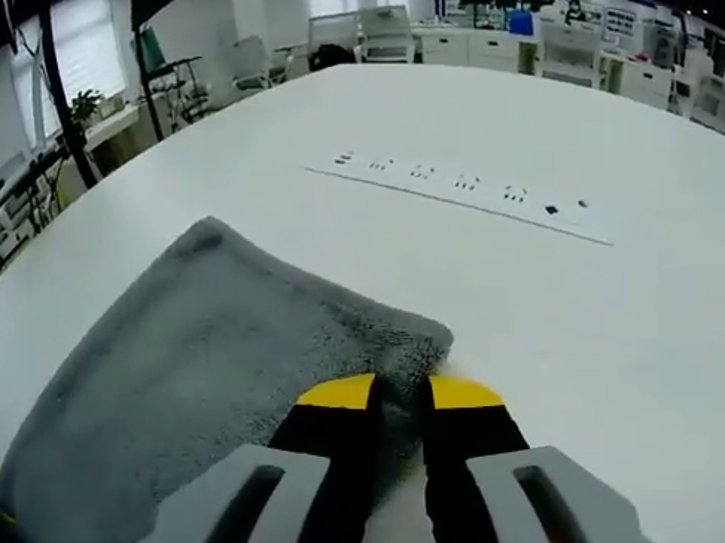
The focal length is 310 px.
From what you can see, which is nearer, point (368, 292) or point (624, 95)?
point (368, 292)

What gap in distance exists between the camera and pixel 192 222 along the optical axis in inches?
10.47

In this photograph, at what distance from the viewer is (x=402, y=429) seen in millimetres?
110

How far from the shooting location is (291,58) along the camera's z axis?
103.89 inches

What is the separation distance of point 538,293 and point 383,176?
17.2 cm

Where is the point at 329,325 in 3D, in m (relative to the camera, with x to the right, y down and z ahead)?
(-0.016, 0.026, 0.152)

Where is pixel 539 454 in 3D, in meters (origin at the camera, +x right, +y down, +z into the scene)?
(0.041, 0.046, 0.058)

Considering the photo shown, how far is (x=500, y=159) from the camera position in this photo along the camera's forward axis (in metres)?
0.273

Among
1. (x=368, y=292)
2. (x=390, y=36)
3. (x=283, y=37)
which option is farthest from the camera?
(x=283, y=37)

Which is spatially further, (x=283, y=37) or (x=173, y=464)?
(x=283, y=37)

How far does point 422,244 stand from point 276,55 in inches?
142.77

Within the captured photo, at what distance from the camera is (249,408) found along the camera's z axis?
5.11 inches

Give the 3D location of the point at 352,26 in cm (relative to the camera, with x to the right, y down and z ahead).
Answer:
(-14.1, -208.7, 210.4)

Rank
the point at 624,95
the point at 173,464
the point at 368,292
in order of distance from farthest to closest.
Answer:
the point at 624,95, the point at 368,292, the point at 173,464

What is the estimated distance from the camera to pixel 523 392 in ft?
0.410

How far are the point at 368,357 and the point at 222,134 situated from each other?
478mm

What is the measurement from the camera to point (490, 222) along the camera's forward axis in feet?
0.690

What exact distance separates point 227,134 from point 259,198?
0.268m

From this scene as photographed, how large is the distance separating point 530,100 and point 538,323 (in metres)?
0.456

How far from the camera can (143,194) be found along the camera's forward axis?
1.123 ft

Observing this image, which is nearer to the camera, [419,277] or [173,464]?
[173,464]

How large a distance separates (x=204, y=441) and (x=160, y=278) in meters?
0.126

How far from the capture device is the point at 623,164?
0.815 ft
